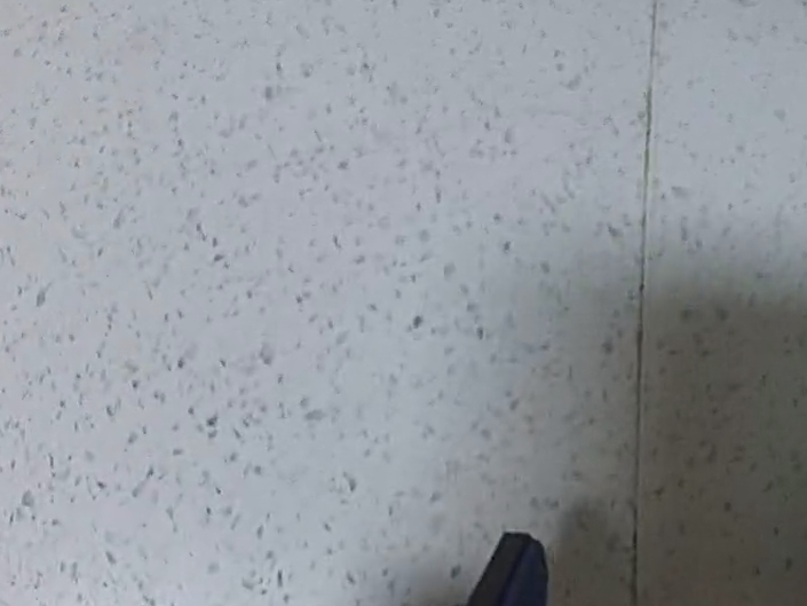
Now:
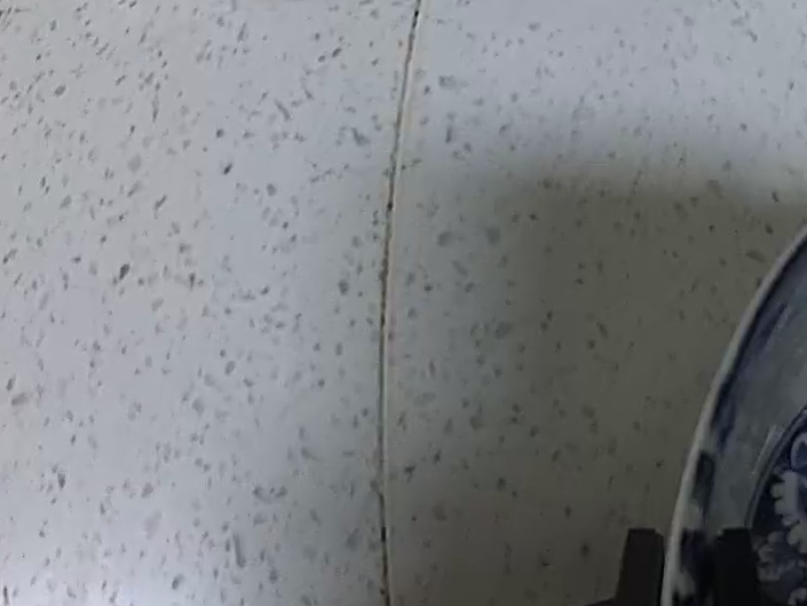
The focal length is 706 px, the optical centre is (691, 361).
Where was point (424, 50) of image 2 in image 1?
[657, 164]
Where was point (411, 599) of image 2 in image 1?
[653, 595]
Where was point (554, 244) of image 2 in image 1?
[767, 324]
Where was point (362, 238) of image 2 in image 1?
[621, 311]
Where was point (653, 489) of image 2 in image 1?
out of view
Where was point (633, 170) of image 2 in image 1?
out of view
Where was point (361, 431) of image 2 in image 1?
[621, 460]
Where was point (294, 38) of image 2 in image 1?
[552, 145]
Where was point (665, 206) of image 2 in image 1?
out of view
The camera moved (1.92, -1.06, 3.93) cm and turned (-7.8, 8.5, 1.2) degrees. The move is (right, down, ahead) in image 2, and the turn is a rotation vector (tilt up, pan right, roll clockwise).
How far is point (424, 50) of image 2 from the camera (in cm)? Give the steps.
Same point in image 1: (657, 164)
Lens distortion: too large to triangulate
Estimated depth ~ 12.7 cm
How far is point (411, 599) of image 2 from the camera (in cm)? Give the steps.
Same point in image 1: (653, 595)
Lens distortion: too large to triangulate
Estimated depth ~ 11.1 cm
